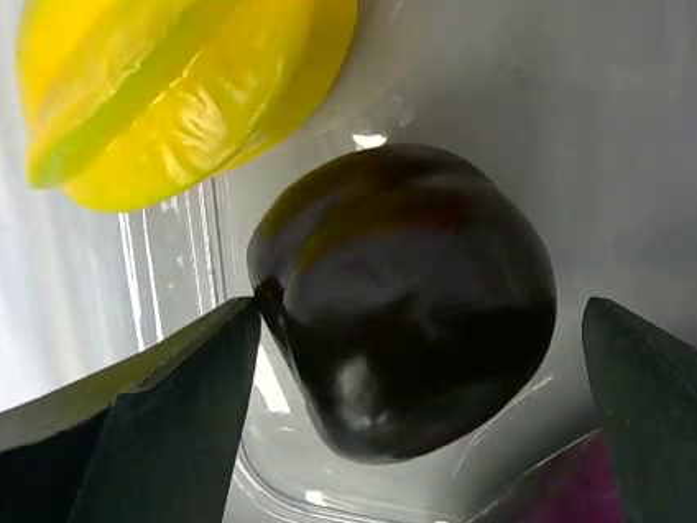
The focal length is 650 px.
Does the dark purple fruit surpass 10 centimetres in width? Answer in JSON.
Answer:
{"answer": false}
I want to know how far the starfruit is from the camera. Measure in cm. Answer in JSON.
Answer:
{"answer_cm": 12.4}
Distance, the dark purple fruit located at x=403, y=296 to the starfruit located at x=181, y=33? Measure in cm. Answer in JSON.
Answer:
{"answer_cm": 6.7}
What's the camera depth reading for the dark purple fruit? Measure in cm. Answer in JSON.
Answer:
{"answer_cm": 11.4}
